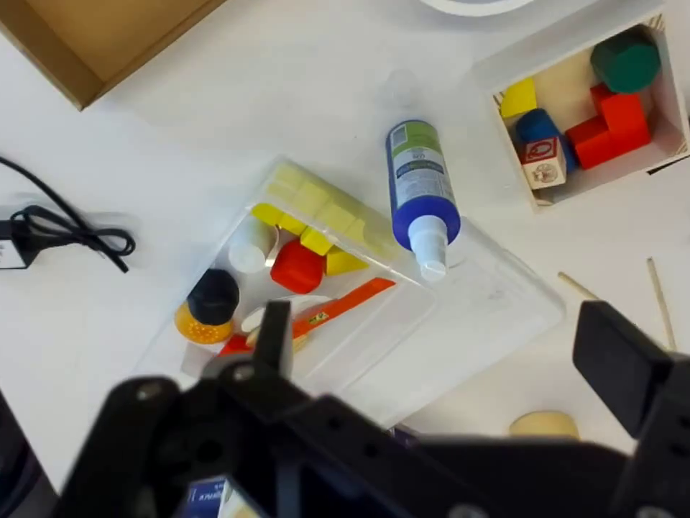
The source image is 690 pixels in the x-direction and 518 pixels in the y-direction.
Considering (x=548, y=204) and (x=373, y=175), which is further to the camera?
(x=373, y=175)

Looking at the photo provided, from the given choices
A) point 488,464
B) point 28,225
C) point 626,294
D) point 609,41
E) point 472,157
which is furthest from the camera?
point 626,294

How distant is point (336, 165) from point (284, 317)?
0.400m

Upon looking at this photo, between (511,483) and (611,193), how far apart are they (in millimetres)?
523

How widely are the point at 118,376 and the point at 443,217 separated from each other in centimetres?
57.2

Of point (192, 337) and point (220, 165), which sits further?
point (192, 337)

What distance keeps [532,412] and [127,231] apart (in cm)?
60.1

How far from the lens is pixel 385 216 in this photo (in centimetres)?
56.2

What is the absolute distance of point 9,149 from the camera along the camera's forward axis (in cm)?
52.6

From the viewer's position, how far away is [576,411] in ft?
2.499

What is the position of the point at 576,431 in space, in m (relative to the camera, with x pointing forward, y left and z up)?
(0.784, -0.341, -0.254)

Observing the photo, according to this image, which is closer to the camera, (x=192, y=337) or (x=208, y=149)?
(x=208, y=149)

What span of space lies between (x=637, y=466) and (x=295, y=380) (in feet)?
2.181

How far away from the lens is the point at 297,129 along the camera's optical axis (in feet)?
1.654

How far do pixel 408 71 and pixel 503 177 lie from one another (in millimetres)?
146

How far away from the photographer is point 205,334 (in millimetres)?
630

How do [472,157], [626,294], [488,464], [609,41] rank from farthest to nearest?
1. [626,294]
2. [472,157]
3. [609,41]
4. [488,464]

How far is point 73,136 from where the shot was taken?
514 mm

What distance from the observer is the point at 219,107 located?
19.35 inches

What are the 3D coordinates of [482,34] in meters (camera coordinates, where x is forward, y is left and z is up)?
(0.448, -0.116, 0.189)

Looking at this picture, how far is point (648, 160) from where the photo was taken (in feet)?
1.506

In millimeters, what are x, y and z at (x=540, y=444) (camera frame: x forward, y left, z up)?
(97, -36, -34)

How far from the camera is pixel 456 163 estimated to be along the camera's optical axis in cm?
52.2
